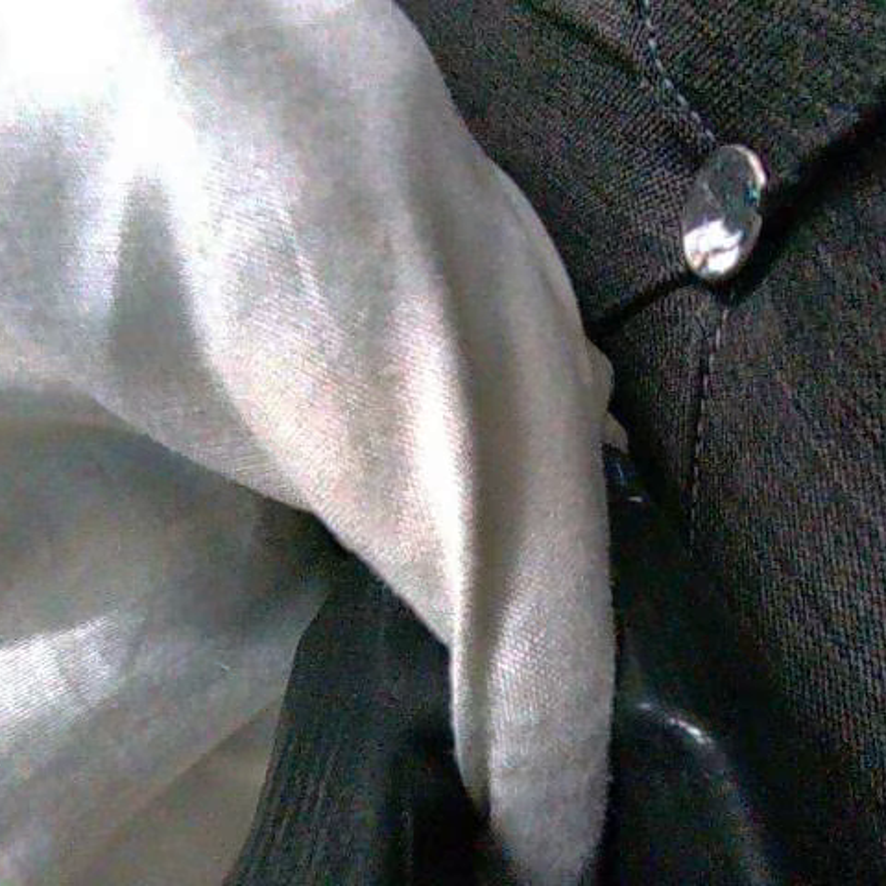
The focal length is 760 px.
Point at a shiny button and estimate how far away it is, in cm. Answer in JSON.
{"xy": [720, 207], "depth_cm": 7.5}
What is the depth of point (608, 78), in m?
0.08
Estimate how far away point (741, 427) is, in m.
0.08
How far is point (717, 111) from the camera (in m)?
0.07
